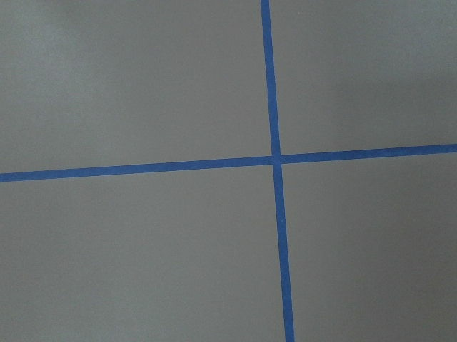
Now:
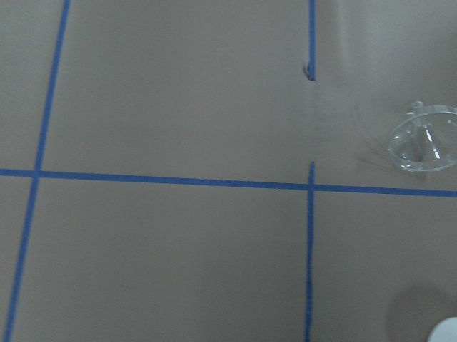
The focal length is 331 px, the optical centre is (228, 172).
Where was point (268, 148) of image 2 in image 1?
out of view
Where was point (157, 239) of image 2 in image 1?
[436, 226]
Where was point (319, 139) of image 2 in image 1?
out of view
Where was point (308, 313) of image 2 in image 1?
out of view
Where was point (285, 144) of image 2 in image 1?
out of view
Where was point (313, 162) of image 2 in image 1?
out of view
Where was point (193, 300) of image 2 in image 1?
out of view
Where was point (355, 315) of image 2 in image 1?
out of view
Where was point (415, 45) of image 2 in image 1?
out of view
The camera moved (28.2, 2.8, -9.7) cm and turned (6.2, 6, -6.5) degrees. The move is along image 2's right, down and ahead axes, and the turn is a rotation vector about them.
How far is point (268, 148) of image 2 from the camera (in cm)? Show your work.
Match in image 1: out of view, so can't triangulate
Depth ≈ 51.0 cm
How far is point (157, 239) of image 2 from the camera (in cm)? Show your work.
Match in image 1: (436, 226)
Lens distortion: small
Without the rotation = (436, 226) rotated by (-6.2, -6, 6.5) degrees = (386, 280)
Shift in x = 386 - 157 = 229 px
Pixels from centre = 386 - 228 = 158 px
Depth = (focal length * move right - pixels from centre * move ahead) / shift = (331 * 28.2 - 158 * (-9.7)) / 229 = (9334.2 - (-1532.6)) / 229 = 10866.8 / 229 = 47.5 cm
